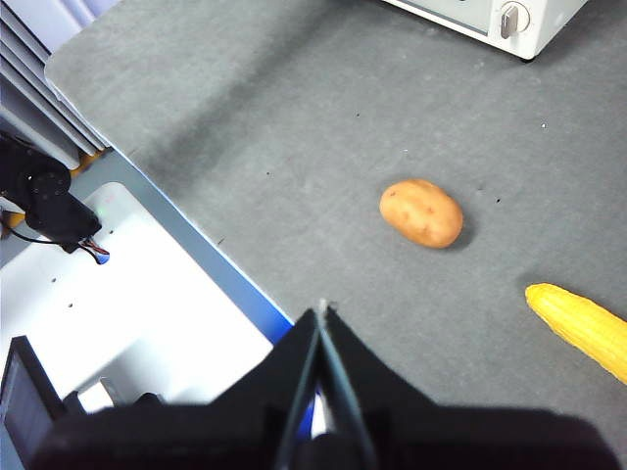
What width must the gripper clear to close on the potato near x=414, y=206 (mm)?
I'd say 60 mm.
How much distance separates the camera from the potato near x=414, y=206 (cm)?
The camera is 45.4 cm from the potato near x=414, y=206.
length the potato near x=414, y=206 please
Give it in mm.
That's around 88 mm.
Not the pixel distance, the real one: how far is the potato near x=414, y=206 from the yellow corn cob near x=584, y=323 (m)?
I get 0.183 m.
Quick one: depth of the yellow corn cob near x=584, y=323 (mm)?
The camera is 383 mm from the yellow corn cob near x=584, y=323.
